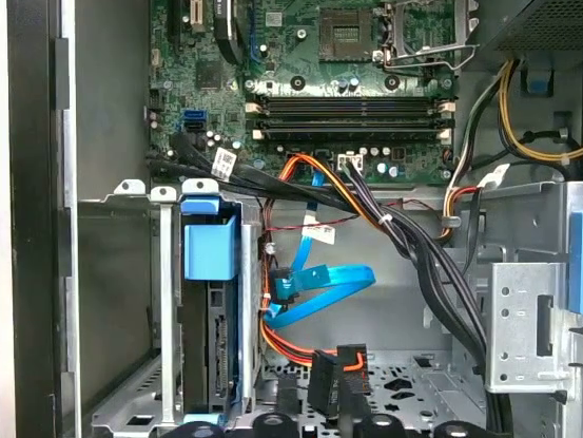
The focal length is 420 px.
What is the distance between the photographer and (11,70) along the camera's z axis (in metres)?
0.184

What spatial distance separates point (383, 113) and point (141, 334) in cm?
25.4

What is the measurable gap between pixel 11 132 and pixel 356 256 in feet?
0.841

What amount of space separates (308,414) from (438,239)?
151 mm

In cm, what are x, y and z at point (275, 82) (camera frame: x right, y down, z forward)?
(-1.3, -10.9, 33.8)

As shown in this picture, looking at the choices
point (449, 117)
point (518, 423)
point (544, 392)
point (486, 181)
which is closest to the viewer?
point (544, 392)

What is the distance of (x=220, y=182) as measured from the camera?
0.918 ft

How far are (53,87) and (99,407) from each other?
163mm

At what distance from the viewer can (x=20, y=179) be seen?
0.603 ft

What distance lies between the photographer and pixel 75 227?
191 millimetres

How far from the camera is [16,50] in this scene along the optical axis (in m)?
0.184

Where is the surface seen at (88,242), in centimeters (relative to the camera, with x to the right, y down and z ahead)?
(-12.1, 1.4, 24.8)

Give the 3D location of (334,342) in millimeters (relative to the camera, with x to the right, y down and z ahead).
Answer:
(37, 105, 354)

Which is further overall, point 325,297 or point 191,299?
point 325,297

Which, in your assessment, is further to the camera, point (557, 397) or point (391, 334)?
point (391, 334)

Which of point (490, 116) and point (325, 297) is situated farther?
point (490, 116)

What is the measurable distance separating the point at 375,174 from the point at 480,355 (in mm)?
160

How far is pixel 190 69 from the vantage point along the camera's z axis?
0.340m

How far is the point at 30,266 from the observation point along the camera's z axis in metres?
0.184

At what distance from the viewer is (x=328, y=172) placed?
289mm

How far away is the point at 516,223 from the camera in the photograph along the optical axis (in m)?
0.234

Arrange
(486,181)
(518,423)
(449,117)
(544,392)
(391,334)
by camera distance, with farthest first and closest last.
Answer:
1. (391,334)
2. (449,117)
3. (486,181)
4. (518,423)
5. (544,392)

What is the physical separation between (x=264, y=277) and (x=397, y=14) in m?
0.228
